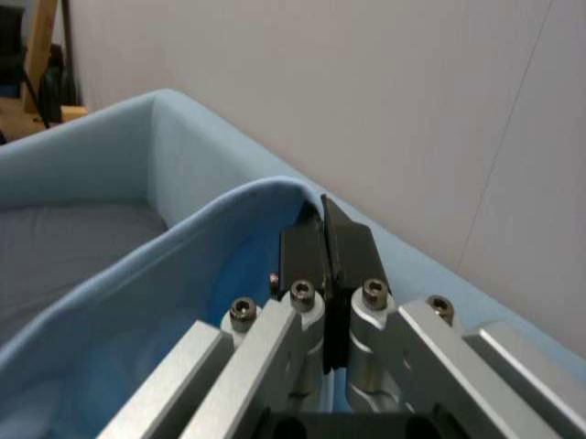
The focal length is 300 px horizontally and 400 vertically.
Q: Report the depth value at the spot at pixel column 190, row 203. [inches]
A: 40.9 in
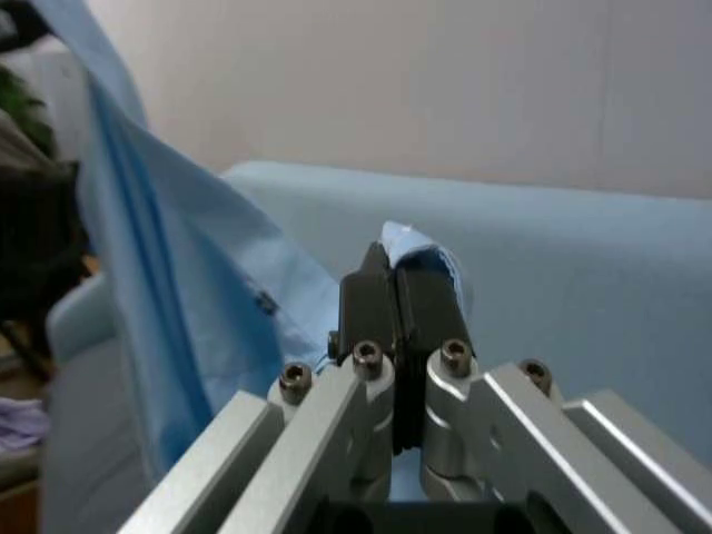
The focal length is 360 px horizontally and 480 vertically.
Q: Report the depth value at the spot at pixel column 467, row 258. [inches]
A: 22.0 in
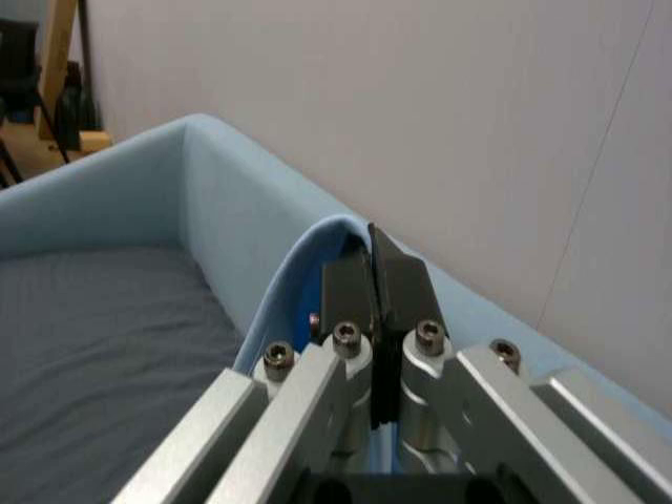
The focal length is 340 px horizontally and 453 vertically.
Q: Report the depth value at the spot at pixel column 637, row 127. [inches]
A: 16.5 in
